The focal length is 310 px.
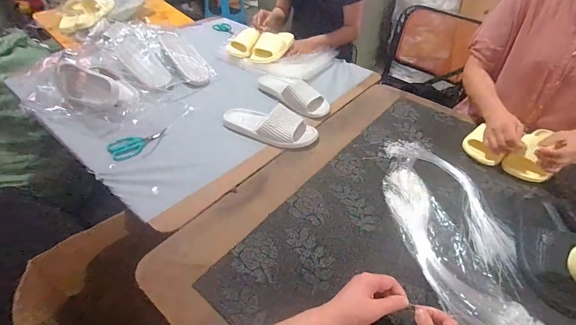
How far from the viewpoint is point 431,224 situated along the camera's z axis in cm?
65.3

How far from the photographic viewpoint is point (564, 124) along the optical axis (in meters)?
0.86

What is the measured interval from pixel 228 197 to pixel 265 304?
0.845ft

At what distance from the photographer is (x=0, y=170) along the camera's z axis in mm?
1256

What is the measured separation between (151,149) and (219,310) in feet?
1.53

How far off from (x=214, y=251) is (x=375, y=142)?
52.1cm

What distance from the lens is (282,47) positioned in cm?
119.4

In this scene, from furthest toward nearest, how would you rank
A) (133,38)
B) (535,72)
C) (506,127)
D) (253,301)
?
(133,38) > (535,72) > (506,127) > (253,301)

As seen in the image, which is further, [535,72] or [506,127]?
[535,72]

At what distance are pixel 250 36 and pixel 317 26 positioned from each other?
16.02 inches

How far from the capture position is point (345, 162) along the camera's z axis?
2.621 ft

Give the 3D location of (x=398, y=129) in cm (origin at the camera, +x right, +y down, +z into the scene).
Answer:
(32.9, -9.6, 90.5)

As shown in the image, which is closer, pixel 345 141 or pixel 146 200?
pixel 146 200

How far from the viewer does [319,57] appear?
47.82 inches

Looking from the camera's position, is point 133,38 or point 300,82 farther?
point 133,38

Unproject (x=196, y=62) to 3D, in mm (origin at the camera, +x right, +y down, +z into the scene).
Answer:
(-318, -347, 1059)

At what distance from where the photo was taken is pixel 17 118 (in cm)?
120.3

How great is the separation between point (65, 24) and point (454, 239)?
5.317 feet

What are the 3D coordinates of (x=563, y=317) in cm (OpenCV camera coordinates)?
(47.0, 26.3, 52.0)

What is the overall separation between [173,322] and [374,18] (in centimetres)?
240.9

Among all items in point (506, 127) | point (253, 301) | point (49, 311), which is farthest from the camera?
point (506, 127)

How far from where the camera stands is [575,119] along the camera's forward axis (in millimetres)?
850

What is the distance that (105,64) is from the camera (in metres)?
1.03
